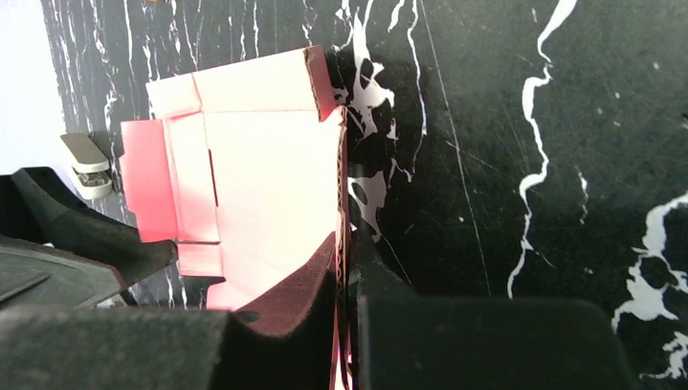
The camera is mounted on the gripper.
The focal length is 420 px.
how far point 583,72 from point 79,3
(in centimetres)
It comes to 47.0 centimetres.
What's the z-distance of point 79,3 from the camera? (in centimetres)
Somewhere near 40.8 centimetres.
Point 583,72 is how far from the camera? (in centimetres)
I'd say 8.9 centimetres.
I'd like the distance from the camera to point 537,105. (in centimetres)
About 9.9 centimetres from the camera.
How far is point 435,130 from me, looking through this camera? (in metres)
Maybe 0.123 metres.
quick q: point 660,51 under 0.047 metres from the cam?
no
